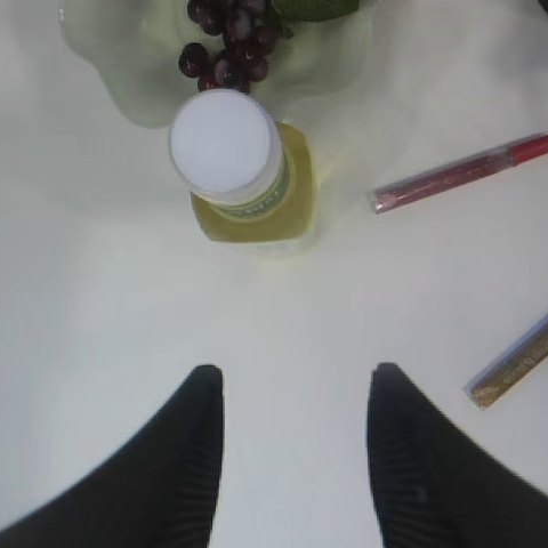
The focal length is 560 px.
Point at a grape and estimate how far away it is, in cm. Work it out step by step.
Pixel: (194, 56)
Edges: (181, 53), (205, 66)
Span in pixels = sqrt((205 - 181)**2 + (66 - 53)**2) = 27 px
Real span ~ 1.9 cm
Depth = focal length * real span / span in pixels = 560 * 1.9 / 27 = 39.4 cm
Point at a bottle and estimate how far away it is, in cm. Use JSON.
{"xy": [244, 164], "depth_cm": 19.9}
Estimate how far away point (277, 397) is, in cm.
39.3
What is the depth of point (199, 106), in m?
0.201
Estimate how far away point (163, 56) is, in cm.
40.9
